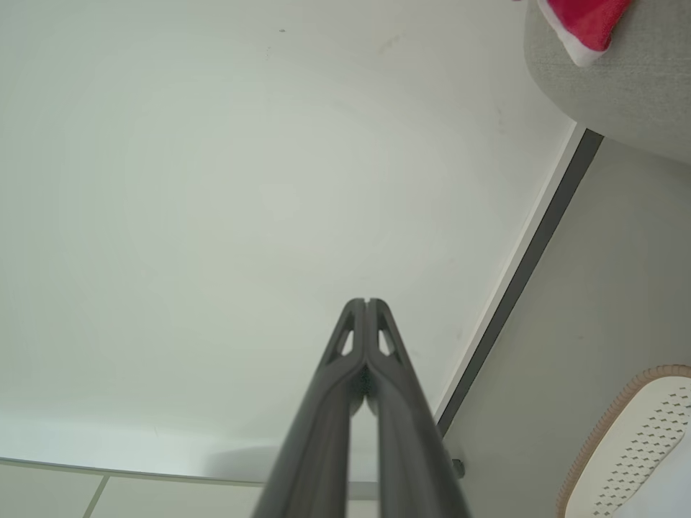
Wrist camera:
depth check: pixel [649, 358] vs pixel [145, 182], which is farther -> Pixel [145, 182]
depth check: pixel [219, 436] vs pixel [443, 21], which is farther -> Pixel [219, 436]
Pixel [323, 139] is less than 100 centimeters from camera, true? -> Yes
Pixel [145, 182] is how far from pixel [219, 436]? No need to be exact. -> Roughly 74 centimeters
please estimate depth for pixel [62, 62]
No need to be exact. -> Roughly 57 centimeters
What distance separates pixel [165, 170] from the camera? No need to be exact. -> Roughly 65 centimeters
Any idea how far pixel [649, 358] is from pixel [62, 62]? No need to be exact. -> Roughly 99 centimeters
